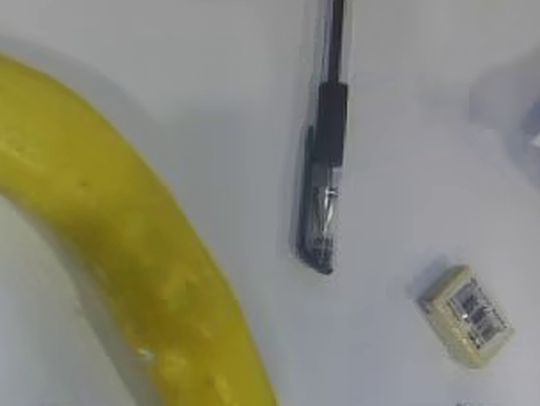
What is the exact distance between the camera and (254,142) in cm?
30.3

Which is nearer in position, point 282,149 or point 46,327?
point 46,327

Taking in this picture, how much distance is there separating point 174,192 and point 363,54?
9.0 cm

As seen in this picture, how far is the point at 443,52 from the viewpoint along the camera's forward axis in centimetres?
33.8

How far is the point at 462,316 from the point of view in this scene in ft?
1.039

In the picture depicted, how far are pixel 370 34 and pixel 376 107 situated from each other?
0.088 feet

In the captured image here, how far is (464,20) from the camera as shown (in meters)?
0.344

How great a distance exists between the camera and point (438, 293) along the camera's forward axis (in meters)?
0.317

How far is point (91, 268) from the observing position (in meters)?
0.250

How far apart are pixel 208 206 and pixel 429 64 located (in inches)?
4.16

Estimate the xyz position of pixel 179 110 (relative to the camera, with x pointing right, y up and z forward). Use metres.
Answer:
(-0.030, 0.031, 0.293)

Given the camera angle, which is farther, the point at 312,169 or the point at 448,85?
the point at 448,85

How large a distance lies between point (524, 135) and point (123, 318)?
0.184m

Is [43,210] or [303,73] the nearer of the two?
[43,210]

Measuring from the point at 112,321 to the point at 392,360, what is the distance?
0.105 metres

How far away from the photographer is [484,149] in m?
0.342

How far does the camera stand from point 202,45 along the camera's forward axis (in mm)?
299

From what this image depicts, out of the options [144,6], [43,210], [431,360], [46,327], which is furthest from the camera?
[431,360]

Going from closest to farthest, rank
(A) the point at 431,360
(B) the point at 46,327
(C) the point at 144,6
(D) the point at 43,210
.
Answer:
(D) the point at 43,210
(B) the point at 46,327
(C) the point at 144,6
(A) the point at 431,360

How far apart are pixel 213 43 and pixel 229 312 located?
0.322ft

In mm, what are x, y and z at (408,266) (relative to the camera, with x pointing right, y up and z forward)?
(51, -24, 323)

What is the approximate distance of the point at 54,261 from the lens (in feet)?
0.888

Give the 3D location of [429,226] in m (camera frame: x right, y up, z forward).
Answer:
(0.060, -0.009, 0.328)
